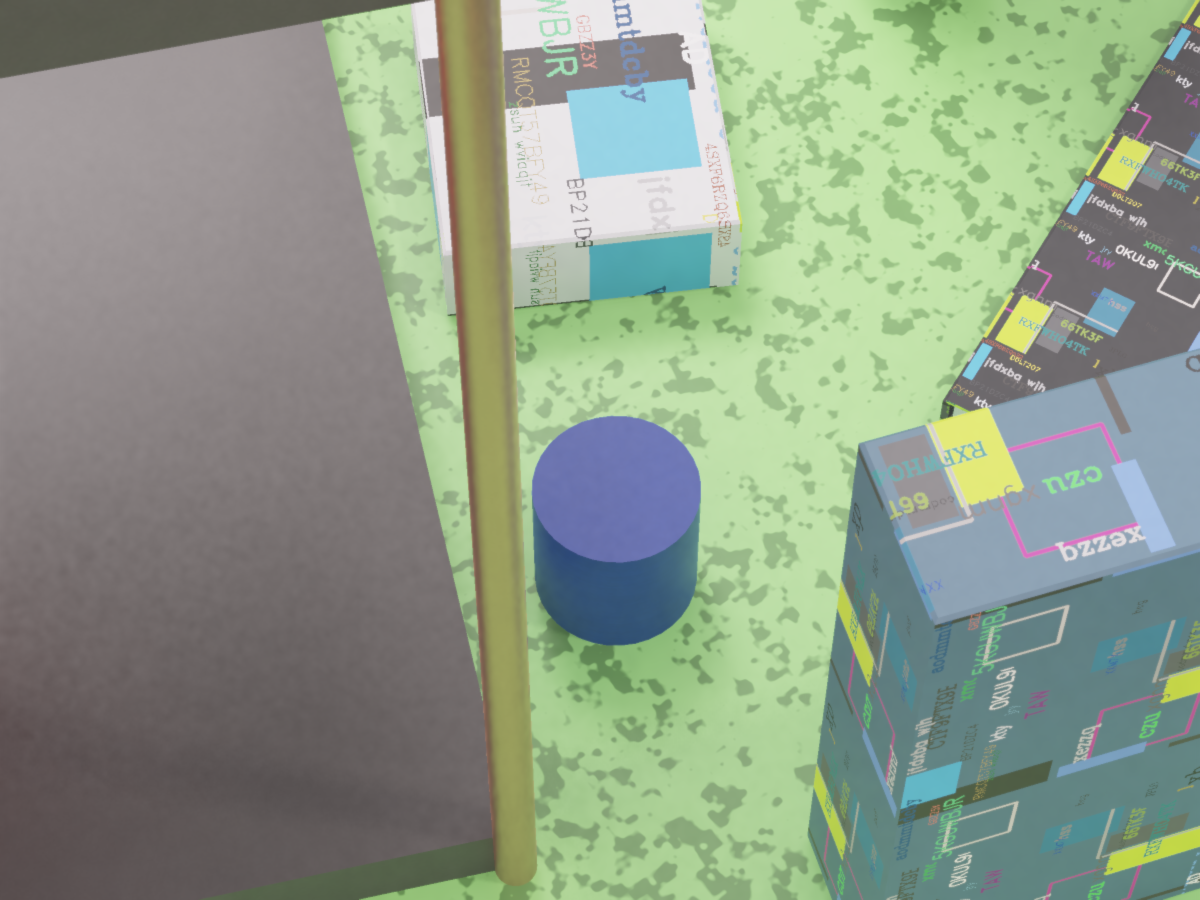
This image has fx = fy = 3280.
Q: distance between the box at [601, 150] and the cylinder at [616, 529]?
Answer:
My estimate is 4.4 inches.
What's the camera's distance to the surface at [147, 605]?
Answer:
29.2 inches from the camera.
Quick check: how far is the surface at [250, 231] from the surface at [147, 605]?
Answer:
My estimate is 4.1 inches.
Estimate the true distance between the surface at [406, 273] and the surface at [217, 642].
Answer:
My estimate is 4.7 inches.
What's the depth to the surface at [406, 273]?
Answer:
Depth: 31.9 inches.
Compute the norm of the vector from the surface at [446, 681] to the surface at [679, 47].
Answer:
The distance is about 7.0 inches.
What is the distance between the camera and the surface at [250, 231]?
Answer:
I'd say 31.3 inches.
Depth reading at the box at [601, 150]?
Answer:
Around 31.3 inches.
